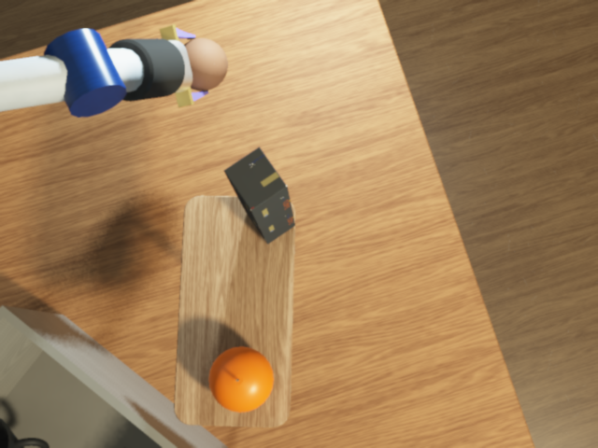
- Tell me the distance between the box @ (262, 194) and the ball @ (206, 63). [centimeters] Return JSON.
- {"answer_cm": 35.3}
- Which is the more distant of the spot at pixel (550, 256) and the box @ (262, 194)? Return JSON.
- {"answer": "spot at pixel (550, 256)"}
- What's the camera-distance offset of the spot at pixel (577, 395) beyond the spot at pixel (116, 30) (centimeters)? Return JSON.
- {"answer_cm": 59.8}
